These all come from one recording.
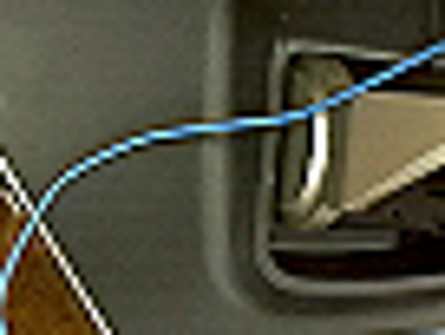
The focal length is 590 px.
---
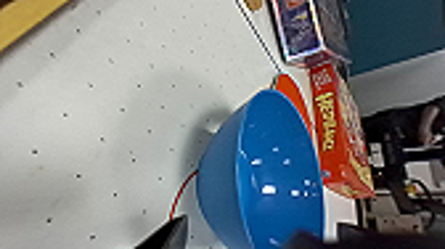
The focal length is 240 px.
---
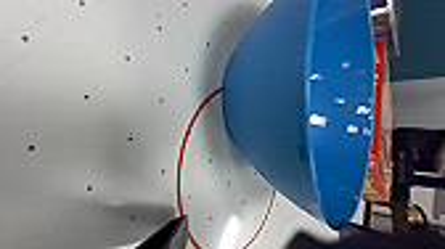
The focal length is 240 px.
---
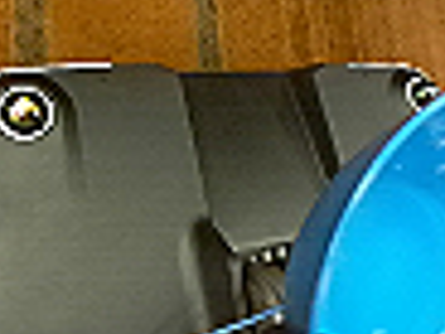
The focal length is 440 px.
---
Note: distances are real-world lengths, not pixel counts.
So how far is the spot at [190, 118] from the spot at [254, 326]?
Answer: approx. 9.9 inches
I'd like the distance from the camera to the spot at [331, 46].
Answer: approx. 39.4 inches
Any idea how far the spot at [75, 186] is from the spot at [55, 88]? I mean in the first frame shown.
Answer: approx. 2.6 inches
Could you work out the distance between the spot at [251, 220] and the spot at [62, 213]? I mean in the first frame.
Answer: approx. 5.0 inches
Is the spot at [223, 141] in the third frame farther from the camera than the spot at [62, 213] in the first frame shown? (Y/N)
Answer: N
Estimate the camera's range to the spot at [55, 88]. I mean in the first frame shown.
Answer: approx. 15.8 inches
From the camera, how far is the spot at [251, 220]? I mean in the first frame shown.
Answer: approx. 17.1 inches
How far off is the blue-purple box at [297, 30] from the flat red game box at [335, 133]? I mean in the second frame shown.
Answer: approx. 8.4 inches
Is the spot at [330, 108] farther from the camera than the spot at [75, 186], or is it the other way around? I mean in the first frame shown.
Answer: the spot at [75, 186]
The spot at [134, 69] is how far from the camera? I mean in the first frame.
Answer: approx. 16.2 inches
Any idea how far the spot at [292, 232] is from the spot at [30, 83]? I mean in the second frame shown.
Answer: approx. 9.5 inches
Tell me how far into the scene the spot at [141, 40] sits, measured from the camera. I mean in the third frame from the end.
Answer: approx. 7.7 inches
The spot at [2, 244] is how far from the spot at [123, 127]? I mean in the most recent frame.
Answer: approx. 6.3 inches
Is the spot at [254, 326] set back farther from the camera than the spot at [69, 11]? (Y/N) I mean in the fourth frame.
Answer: N
